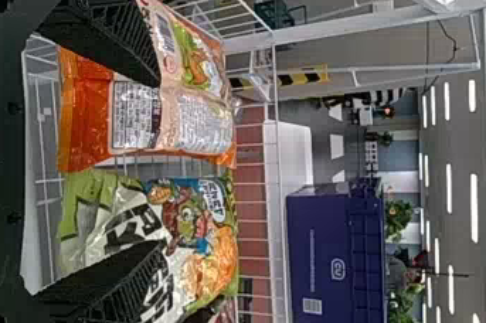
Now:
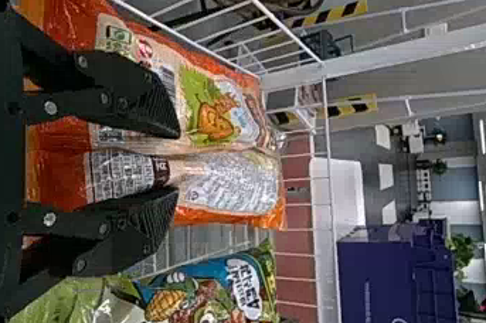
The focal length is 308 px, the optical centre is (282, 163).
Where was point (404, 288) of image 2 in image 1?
[342, 232]
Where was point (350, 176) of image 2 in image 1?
[300, 140]
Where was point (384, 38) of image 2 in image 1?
[336, 11]
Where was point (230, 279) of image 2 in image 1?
[201, 191]
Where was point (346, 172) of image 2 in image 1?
[295, 135]
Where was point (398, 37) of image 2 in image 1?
[349, 11]
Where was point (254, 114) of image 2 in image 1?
[219, 70]
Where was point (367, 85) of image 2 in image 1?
[319, 56]
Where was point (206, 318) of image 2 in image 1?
[186, 210]
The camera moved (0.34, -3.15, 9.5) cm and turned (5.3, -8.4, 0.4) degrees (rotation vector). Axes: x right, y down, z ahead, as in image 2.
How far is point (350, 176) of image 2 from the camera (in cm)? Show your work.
In image 1: (300, 140)
Lens distortion: small
Without the rotation = (300, 140) rotated by (-5.3, 8.4, -0.4) degrees = (346, 168)
Parallax in y = 168 − 176 = -8 px, too small to triangulate
Estimated depth ≈ 118.6 cm
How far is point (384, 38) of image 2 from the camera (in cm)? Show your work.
In image 1: (336, 11)
Lens distortion: small
Without the rotation = (336, 11) rotated by (-5.3, 8.4, -0.4) degrees = (380, 40)
Parallax in x = 380 − 384 = -4 px, too small to triangulate
Estimated depth ≈ 182.4 cm
